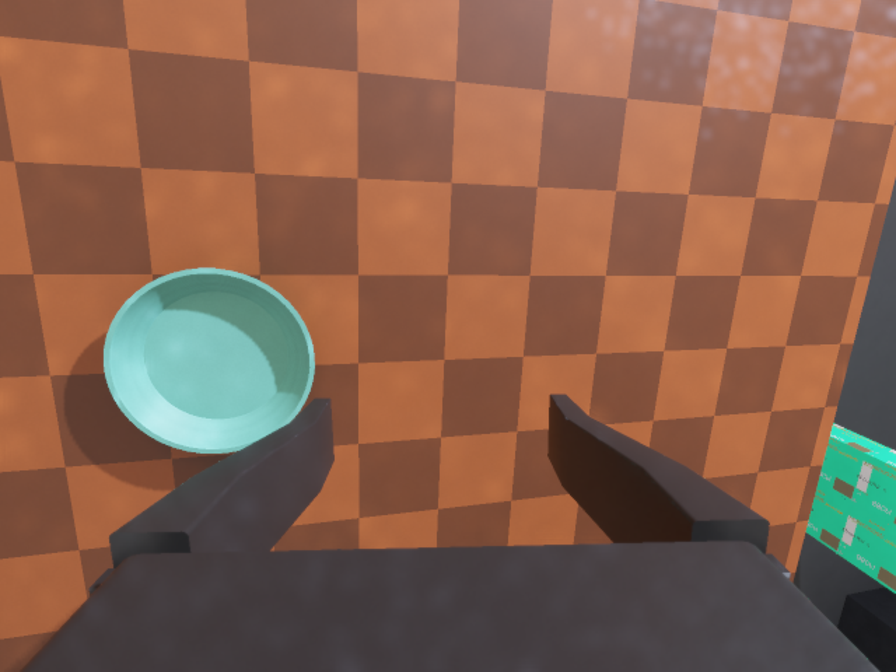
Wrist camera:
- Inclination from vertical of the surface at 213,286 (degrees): 46
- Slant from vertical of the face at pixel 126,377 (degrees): 42
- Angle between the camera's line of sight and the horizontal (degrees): 69
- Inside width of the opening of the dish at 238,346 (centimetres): 7
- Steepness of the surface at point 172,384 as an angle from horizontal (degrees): 0
